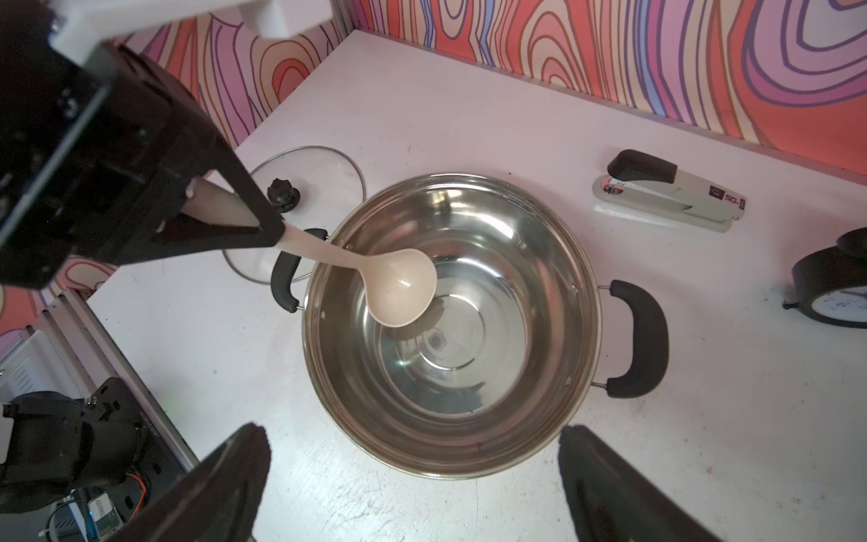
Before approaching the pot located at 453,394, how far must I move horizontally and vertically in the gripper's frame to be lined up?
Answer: Right 3.7 centimetres, then down 18.6 centimetres
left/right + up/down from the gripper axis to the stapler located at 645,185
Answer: Right 27.3 centimetres, then up 1.0 centimetres
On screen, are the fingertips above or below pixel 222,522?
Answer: Above
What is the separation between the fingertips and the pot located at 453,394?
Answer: 26.9 centimetres
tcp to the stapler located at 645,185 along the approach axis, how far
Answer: 31.2 centimetres
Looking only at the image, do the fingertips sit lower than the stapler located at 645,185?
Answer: Yes
